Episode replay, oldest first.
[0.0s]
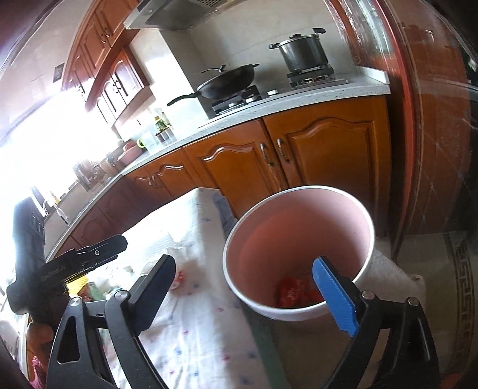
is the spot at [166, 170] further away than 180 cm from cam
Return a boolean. False
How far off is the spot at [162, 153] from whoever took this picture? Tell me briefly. Maybe 94.9 cm.
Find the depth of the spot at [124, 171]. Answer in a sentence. I'd estimate 137.6 cm.
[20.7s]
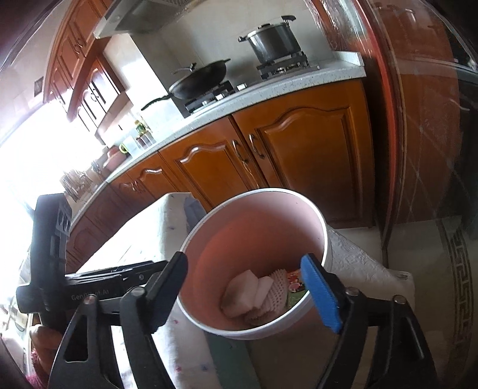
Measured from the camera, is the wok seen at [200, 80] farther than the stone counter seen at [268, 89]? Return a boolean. True
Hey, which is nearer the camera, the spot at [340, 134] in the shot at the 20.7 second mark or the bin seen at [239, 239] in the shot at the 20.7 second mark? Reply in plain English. the bin seen at [239, 239] in the shot at the 20.7 second mark
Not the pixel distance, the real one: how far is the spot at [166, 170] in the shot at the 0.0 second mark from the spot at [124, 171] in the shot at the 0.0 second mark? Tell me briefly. Roughly 67.3 cm in a straight line.
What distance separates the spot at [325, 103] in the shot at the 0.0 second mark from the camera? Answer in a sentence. That's 48.0 cm.
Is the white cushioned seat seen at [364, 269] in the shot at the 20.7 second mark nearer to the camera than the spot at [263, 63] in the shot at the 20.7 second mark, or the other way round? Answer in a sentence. That would be the white cushioned seat seen at [364, 269] in the shot at the 20.7 second mark.
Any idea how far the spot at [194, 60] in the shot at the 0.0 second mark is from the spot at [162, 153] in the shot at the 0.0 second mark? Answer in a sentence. The distance is about 66.9 cm.
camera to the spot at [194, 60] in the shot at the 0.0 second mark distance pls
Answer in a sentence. It's about 89.9 cm away.
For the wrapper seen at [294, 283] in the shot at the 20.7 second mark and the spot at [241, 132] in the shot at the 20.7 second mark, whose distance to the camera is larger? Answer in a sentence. The spot at [241, 132] in the shot at the 20.7 second mark is deeper.
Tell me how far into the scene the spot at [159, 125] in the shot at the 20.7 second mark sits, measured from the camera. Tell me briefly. Looks like 109.4 cm.
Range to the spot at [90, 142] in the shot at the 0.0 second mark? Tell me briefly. Roughly 152.6 cm from the viewpoint.
